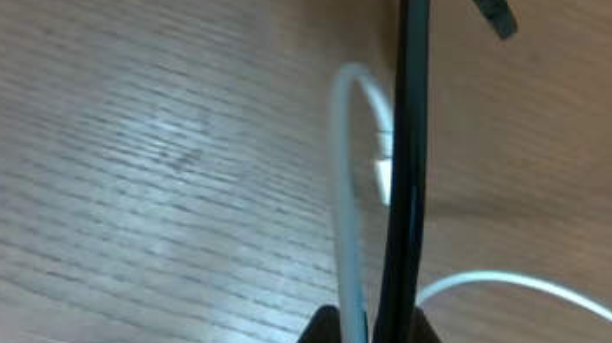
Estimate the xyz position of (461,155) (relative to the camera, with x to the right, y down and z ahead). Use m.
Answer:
(0.059, -0.006, 0.209)

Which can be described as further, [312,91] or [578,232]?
[578,232]

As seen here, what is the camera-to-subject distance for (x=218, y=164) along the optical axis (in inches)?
8.15

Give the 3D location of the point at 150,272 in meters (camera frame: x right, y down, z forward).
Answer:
(-0.057, 0.037, 0.221)

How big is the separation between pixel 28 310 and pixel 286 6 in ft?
0.484

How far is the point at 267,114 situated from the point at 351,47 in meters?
0.037

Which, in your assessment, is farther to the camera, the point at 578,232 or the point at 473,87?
the point at 578,232

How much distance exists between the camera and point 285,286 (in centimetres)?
22.5

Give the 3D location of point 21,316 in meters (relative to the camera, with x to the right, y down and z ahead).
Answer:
(-0.104, 0.053, 0.225)

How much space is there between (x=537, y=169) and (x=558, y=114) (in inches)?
0.91

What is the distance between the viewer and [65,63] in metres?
0.193

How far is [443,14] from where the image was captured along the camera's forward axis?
191 mm

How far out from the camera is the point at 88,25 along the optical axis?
18.9cm

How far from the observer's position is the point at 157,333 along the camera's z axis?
0.755 feet

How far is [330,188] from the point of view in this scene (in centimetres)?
21.1

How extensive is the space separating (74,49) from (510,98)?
0.152 metres

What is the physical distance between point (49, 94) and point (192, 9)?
5.6 centimetres

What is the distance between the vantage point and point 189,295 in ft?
0.737

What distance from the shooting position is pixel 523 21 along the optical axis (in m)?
0.192

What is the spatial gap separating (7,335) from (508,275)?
0.637ft
